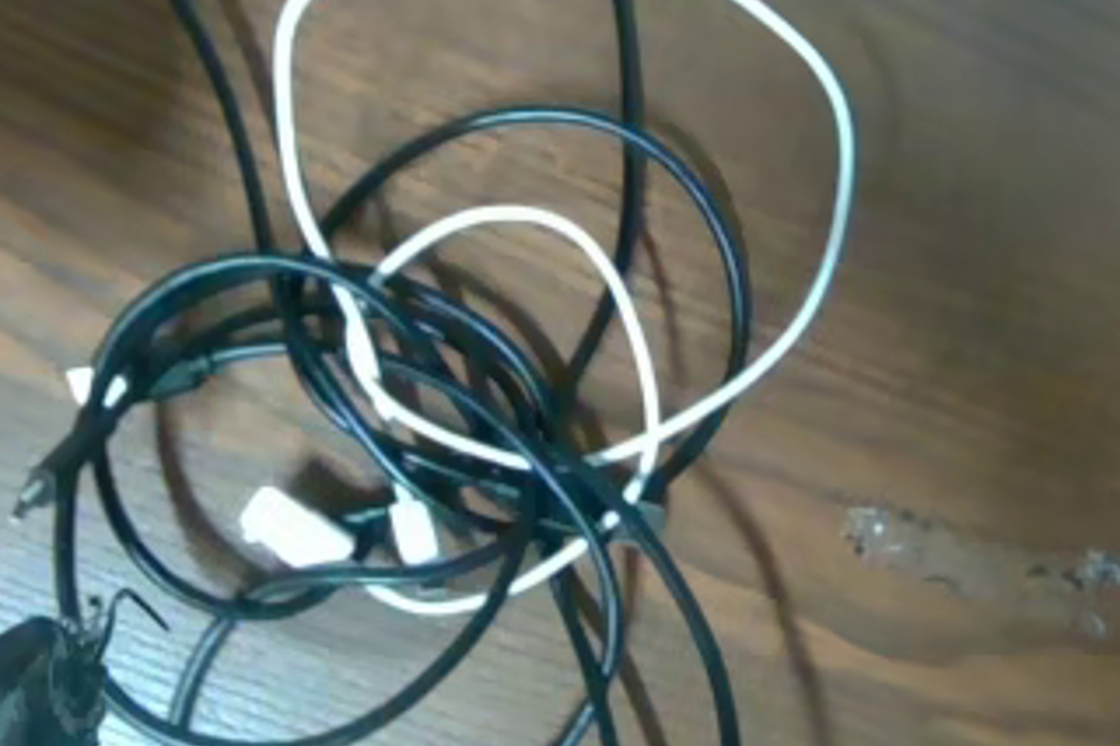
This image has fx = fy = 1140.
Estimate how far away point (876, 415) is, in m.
0.327
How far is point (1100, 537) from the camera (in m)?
0.330
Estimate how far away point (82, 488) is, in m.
0.297
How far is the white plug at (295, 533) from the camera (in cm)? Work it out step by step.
Real span ≈ 2.8 cm
Edge pixels: (250, 505), (342, 563)
Apparent span = √((342 - 250)² + (563 - 505)²) = 109 px
Distance from the camera = focal length · real span / apparent span = 1140 · 2.8 / 109 = 29.3 cm
